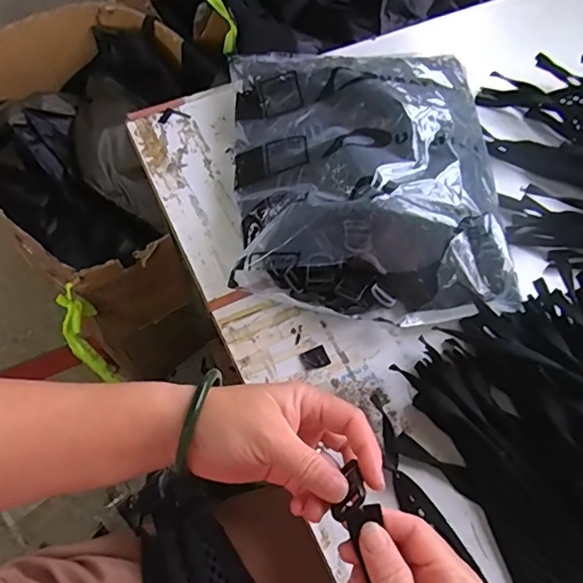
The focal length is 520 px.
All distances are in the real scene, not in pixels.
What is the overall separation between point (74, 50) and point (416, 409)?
1024 millimetres

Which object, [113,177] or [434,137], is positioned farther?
[113,177]

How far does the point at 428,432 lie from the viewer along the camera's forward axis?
44.4 cm

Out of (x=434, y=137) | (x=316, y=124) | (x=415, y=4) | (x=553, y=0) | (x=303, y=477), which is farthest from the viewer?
(x=415, y=4)

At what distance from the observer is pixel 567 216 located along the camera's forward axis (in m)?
0.519

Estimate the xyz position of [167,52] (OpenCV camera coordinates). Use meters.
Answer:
(-0.246, -0.474, 1.032)

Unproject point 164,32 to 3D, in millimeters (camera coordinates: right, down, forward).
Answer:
(-248, -503, 1014)

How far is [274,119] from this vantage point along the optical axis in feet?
1.839

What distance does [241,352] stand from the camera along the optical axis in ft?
1.554

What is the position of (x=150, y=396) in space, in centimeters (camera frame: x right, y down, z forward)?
(-9.1, 6.8, 33.5)

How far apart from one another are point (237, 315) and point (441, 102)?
0.297 m

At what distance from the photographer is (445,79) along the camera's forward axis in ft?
1.827

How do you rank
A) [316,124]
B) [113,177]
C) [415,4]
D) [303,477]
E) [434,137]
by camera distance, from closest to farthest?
[303,477] → [434,137] → [316,124] → [415,4] → [113,177]

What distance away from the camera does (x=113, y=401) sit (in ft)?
1.082

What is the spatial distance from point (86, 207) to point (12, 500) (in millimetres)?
785

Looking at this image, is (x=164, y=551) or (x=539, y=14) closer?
(x=164, y=551)

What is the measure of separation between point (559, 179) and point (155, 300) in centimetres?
65.7

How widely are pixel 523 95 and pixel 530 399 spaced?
355 millimetres

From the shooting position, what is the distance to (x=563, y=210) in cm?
53.2

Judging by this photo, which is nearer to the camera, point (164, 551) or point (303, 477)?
point (303, 477)

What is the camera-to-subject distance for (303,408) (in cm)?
34.1

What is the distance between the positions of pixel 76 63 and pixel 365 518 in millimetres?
1125

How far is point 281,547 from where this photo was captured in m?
0.449
